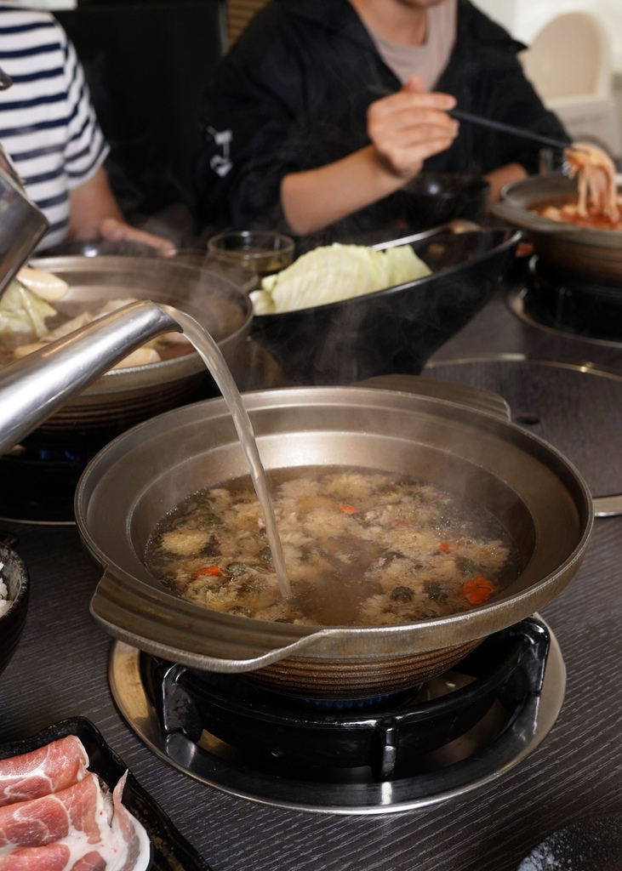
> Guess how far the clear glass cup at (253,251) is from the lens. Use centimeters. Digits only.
103.4
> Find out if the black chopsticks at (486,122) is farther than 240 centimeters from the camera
no
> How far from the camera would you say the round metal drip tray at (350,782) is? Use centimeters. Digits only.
62.1
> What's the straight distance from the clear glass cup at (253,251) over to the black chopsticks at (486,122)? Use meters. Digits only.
0.243
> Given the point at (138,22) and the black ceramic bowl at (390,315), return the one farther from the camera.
point at (138,22)
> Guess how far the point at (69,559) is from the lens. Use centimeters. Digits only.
74.2
